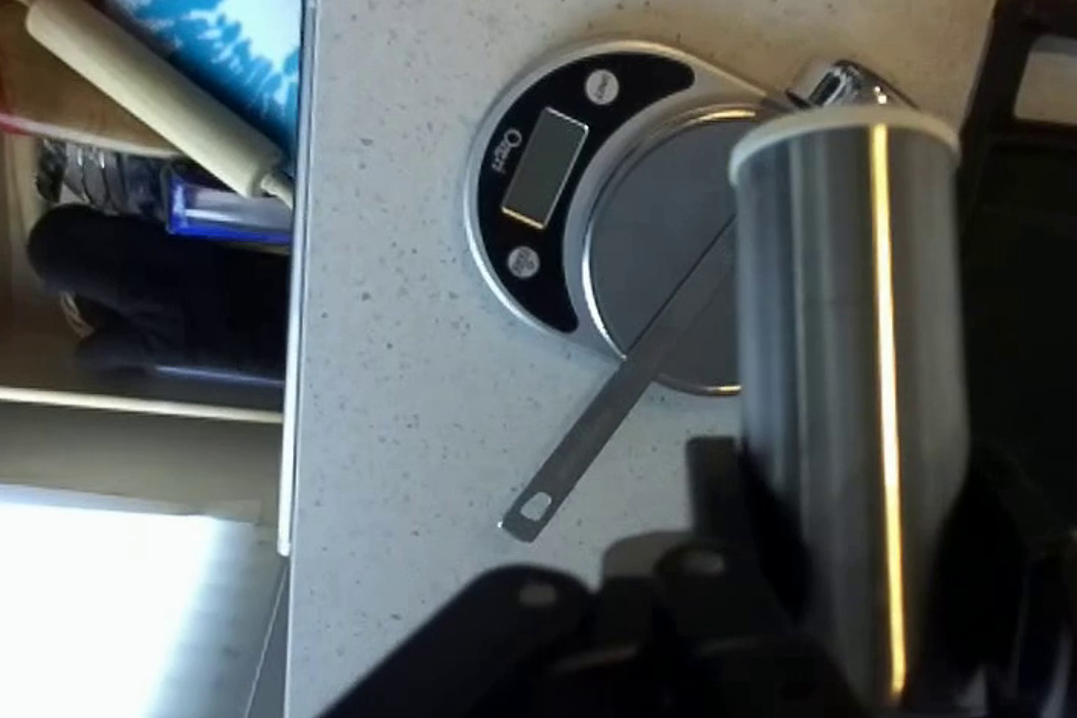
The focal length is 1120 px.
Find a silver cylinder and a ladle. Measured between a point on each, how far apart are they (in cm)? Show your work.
Silver cylinder: at (850, 310), depth ≈ 15.5 cm
Ladle: at (630, 385), depth ≈ 55.4 cm
Gap in the image plane ≈ 3.2 cm
Depth gap = 55.4 - 15.5 = 39.9 cm
Straight-line distance = √(gap in the image plane² + depth gap²) = √(3.2² + 39.9²) = 40.0 cm
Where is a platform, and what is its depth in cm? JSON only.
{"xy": [651, 216], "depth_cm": 52.4}
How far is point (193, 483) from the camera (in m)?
1.236
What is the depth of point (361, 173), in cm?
53.4
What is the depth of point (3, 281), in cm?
120.8
